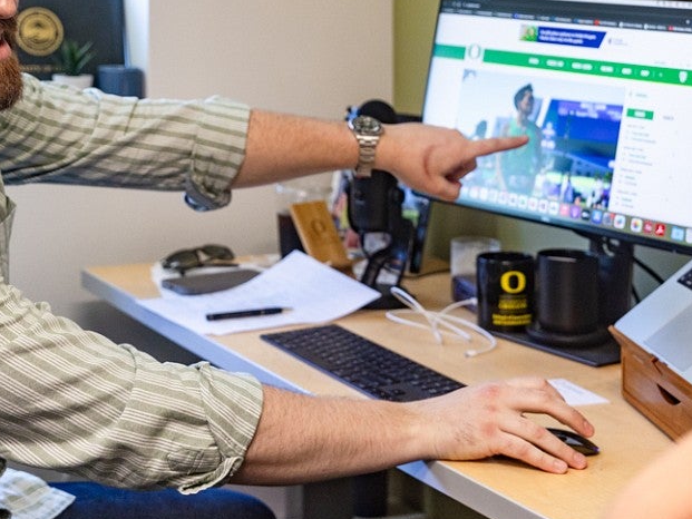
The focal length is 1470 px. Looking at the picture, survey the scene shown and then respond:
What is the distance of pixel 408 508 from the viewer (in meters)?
2.99

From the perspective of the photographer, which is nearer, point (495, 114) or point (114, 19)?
point (495, 114)

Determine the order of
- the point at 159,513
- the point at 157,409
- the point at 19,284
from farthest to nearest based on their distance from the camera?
the point at 19,284 → the point at 159,513 → the point at 157,409

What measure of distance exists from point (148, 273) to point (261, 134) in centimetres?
58

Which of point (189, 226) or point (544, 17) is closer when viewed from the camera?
point (544, 17)

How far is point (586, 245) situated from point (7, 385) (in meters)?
1.26

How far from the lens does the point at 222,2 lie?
2894 mm

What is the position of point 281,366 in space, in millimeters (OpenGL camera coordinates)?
(-88, -147, -2006)

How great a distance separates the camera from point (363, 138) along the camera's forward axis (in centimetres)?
224

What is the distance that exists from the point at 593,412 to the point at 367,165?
2.16 ft

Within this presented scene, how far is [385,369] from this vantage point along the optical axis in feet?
6.39

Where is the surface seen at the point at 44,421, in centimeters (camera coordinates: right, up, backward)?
(-30, -16, -149)

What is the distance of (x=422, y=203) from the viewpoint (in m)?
2.63

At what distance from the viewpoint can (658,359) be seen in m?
1.68

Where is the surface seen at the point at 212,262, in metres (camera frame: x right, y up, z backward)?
(-0.25, -0.01, -2.72)

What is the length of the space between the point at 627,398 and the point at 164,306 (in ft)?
2.87

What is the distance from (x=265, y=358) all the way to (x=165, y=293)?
489mm

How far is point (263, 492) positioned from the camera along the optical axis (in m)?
2.86

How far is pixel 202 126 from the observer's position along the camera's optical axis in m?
2.21

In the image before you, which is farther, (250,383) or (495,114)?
(495,114)

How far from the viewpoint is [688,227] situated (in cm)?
194

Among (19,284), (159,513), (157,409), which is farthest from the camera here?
(19,284)

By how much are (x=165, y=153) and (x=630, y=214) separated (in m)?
0.69
